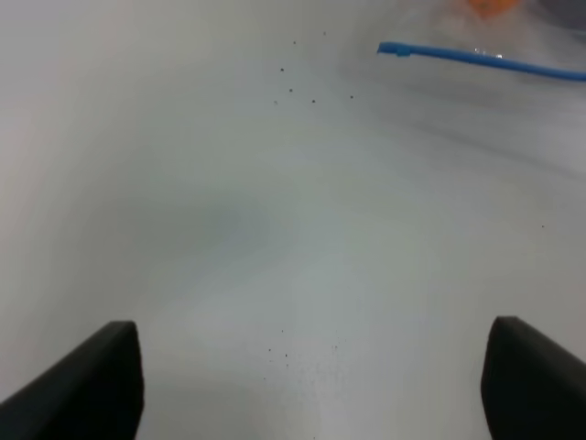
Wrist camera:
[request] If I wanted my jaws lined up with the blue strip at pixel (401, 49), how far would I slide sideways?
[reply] 0.095 m to the right
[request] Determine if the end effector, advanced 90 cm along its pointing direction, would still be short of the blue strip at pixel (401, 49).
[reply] No
